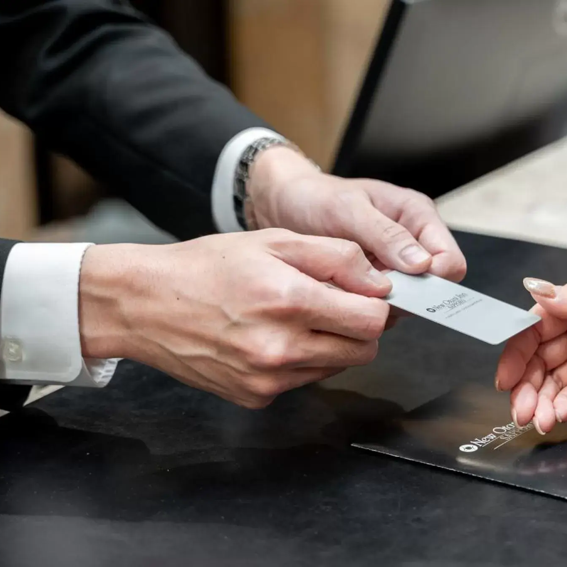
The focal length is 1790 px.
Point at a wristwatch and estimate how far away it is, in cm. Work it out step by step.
Pixel: (244, 176)
Endpoints: (236, 218), (270, 137)
Span in the image = sqrt((270 - 236)^2 + (218 - 137)^2) = 88 px
Real span ≈ 4.8 cm
Depth = focal length * real span / span in the image = 1790 * 4.8 / 88 = 97.6 cm
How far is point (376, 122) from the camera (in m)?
0.979
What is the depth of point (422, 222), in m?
0.873
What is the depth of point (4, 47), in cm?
103.6
